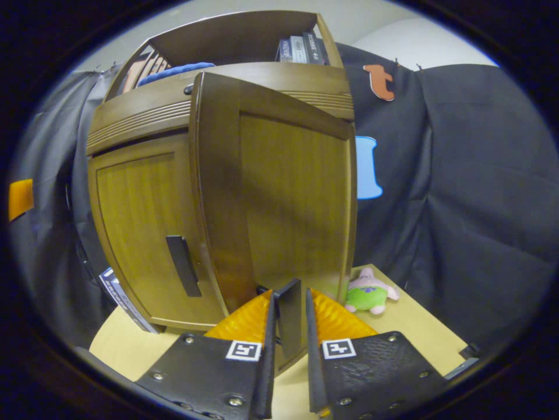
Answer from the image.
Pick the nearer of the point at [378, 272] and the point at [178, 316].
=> the point at [178, 316]
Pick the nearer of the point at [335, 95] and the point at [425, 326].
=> the point at [335, 95]
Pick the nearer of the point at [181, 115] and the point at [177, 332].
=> the point at [181, 115]
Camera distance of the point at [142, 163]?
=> 27.2 centimetres
